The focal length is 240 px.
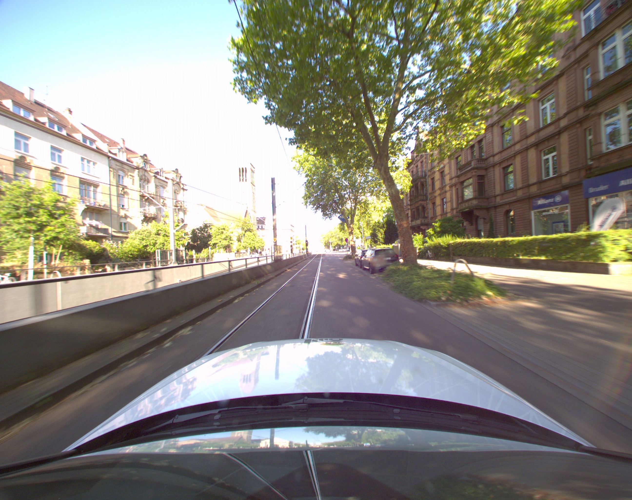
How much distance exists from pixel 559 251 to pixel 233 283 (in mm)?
13567

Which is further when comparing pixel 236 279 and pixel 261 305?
pixel 236 279

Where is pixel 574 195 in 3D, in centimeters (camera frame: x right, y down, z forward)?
(1603, -327, 1489)

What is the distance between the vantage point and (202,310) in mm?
5627

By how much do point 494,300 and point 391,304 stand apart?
95.4 inches

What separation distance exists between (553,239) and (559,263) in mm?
1044

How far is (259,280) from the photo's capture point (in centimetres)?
1049

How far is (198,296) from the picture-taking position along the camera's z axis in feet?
21.0

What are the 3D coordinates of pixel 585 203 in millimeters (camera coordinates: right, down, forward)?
(16101, -2690, 14360)

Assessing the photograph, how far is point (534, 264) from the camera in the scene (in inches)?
447

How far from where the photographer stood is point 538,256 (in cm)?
1152

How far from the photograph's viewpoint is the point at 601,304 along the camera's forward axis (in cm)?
495

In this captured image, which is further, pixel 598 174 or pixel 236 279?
pixel 598 174

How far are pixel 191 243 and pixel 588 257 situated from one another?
84581mm

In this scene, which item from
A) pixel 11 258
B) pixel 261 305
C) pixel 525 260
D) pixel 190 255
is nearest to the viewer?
pixel 261 305

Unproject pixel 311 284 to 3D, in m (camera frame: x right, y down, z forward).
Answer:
(-0.40, 1.54, 10.25)

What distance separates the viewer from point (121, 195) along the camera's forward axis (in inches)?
1432

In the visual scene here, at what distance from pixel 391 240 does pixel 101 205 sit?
4427 cm

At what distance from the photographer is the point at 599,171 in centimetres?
1233

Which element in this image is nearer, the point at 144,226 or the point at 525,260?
the point at 525,260

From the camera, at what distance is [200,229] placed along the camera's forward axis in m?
69.6

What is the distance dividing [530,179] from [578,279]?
48.0ft

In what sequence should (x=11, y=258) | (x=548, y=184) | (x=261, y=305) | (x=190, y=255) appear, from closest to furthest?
1. (x=261, y=305)
2. (x=548, y=184)
3. (x=11, y=258)
4. (x=190, y=255)
